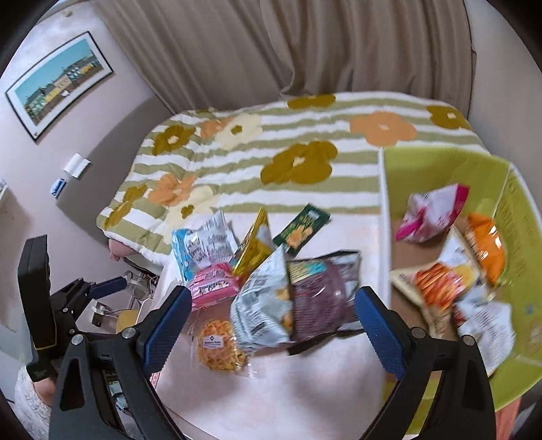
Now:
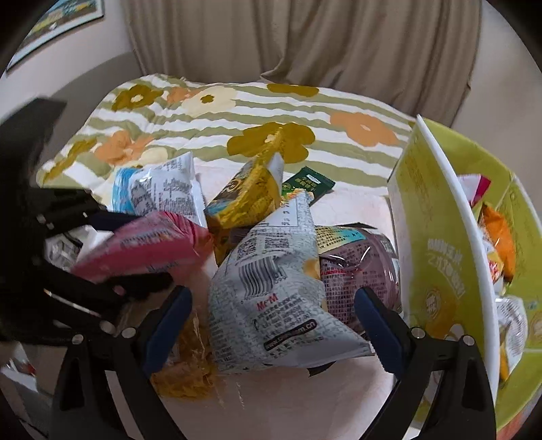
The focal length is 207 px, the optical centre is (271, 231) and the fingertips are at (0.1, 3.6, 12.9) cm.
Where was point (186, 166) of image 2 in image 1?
[220, 222]
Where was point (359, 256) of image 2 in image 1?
[317, 283]
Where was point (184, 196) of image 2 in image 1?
[223, 244]
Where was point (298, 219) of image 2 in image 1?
[275, 266]
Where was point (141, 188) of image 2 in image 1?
[194, 245]
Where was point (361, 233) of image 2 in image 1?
[325, 265]
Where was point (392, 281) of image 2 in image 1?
[343, 298]
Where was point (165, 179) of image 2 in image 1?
[208, 236]
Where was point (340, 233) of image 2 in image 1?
[308, 267]
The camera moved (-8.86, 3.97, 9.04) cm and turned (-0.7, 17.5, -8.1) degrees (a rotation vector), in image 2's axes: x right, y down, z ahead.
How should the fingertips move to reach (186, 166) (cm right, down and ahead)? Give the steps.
Match in image 1: (220, 222)
Lens distortion: too large to triangulate
Depth ≈ 22.6 cm
Right of the camera ≈ -10.2 cm
Down from the camera ≈ -7.9 cm
From the fingertips = (right, down, depth) − fingertips = (-10.2, -7.9, 22.6) − (0.1, 3.6, 12.9) = (-10.3, -11.5, 9.7) cm
If I closed now, would that point be between the fingertips? no
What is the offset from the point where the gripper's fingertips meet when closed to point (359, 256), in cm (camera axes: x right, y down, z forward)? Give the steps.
Match in image 1: (317, 283)
Lens distortion: small
Without the rotation = (317, 283) rotated by (0.7, -17.5, 8.1) degrees = (246, 281)
Parallax in x = 246 − 359 = -113 px
Pixels from centre = 246 − 271 = -25 px
Depth = (focal length × move right − pixels from centre × move ahead) / parallax = (207 × (-8.86) − (-25) × 9.04) / (-113) = (-1834.02 − (-226)) / (-113) = -1608.02 / (-113) = 14.2 cm
Right of the camera ≈ 6.4 cm
Down from the camera ≈ 1.8 cm
From the fingertips = (right, down, depth) − fingertips = (6.4, 1.8, 14.2) − (0.1, 3.6, 12.9) = (6.3, -1.8, 1.3) cm
If I closed now, would that point be between the fingertips? no
